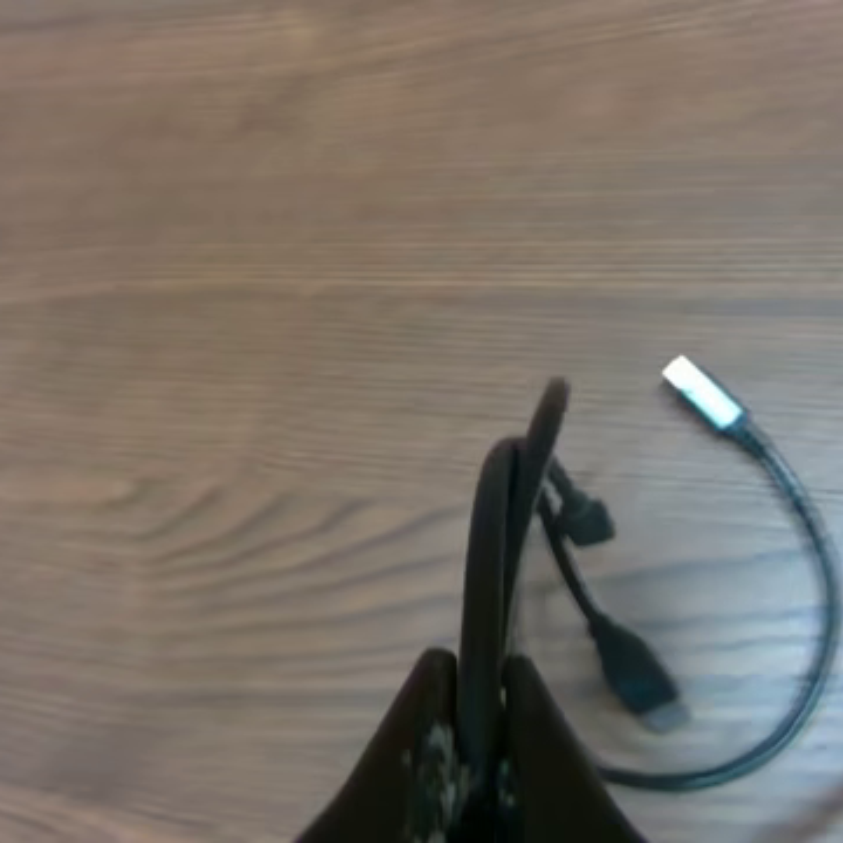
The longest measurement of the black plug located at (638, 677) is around 0.042 m.
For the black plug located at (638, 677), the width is 0.019 m.
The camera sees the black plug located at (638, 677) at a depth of 0.250 m.
